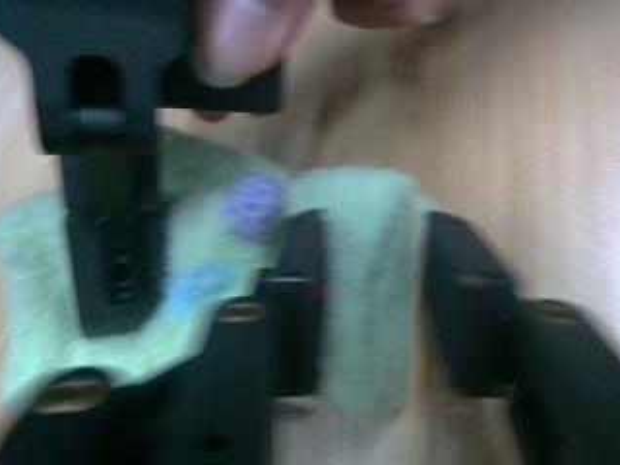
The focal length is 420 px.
between the surface at (438, 107) and the surface at (374, 345) which is further from camera
the surface at (438, 107)
between the surface at (419, 274) and the surface at (407, 88) which is further from camera
the surface at (407, 88)
between the surface at (41, 210) and the surface at (487, 427) which is further from camera
the surface at (41, 210)
Let me know the depth of the surface at (227, 254). A rough figure will do. Write numbers in words.
four inches
How long would a straight line from the surface at (374, 345) to the surface at (407, 88) be? A rough figure will do. Write numbers in words.
four inches
Between the surface at (227, 254) and the surface at (438, 107), how far is it? A rough figure will do. Write numbers in words.
four inches
